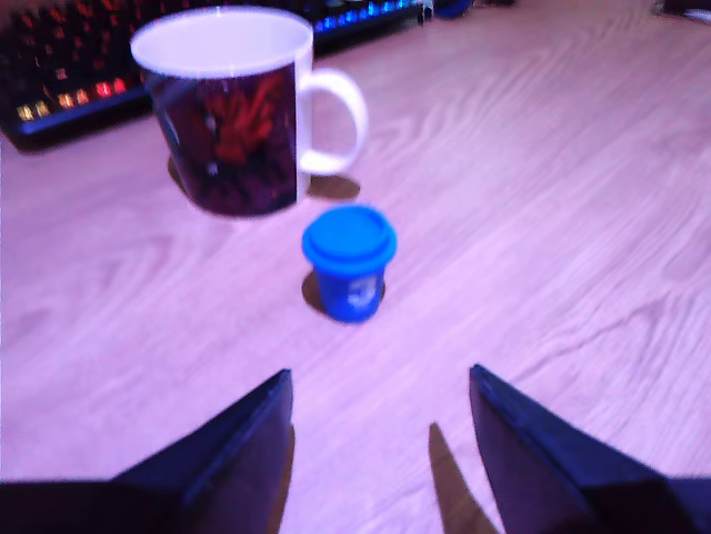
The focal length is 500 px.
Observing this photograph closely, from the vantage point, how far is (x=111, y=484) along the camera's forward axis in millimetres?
56

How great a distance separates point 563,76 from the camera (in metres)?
0.40

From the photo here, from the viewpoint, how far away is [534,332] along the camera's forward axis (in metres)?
0.21

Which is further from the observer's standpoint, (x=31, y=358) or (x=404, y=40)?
(x=404, y=40)

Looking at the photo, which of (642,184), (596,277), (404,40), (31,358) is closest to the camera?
(31,358)

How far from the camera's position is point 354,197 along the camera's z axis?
27.8 cm

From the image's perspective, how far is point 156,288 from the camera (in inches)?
8.91

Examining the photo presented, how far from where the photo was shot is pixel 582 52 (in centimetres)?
43.0

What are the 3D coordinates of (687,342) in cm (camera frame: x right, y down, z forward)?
(13.3, 2.9, 20.4)

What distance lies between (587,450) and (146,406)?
153 mm

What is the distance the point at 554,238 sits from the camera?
25.2 centimetres

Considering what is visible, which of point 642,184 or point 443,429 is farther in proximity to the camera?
point 642,184

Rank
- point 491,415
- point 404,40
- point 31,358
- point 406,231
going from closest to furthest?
1. point 491,415
2. point 31,358
3. point 406,231
4. point 404,40

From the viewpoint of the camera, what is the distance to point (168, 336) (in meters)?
0.21

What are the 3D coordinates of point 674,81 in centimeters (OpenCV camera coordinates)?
(24.3, -14.6, 38.7)

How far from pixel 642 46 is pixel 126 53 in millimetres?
419

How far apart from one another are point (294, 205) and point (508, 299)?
0.404 ft

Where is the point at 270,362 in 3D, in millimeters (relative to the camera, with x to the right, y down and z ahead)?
(-35, 36, 197)

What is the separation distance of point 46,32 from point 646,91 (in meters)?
0.43

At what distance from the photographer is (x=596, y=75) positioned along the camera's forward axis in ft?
1.29

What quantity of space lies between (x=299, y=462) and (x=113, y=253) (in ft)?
0.47

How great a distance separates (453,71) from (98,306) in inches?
12.43

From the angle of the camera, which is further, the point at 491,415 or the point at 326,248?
the point at 326,248
